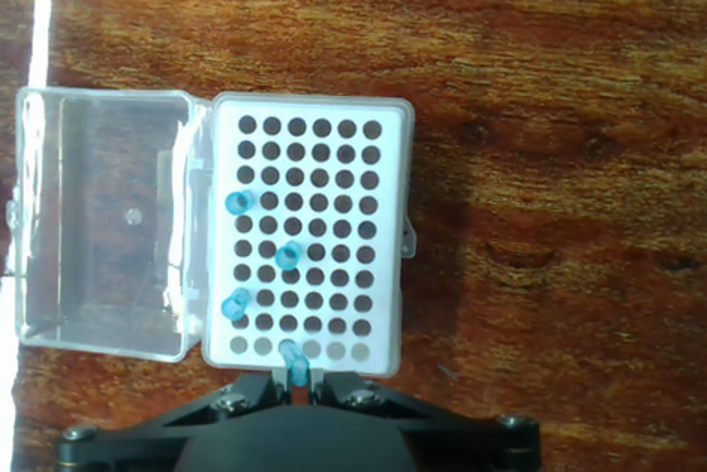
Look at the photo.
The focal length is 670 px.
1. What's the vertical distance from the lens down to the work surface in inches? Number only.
13
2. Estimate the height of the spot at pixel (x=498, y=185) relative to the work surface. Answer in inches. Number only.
0
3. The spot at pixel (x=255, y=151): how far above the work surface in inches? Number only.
2
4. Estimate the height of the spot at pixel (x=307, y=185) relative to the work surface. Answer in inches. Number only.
2
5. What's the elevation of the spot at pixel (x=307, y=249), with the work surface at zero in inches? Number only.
2
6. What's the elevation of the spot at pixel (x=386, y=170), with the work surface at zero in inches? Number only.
2
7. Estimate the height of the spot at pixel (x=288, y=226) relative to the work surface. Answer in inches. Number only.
2
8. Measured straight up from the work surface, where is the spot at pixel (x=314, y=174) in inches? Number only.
2
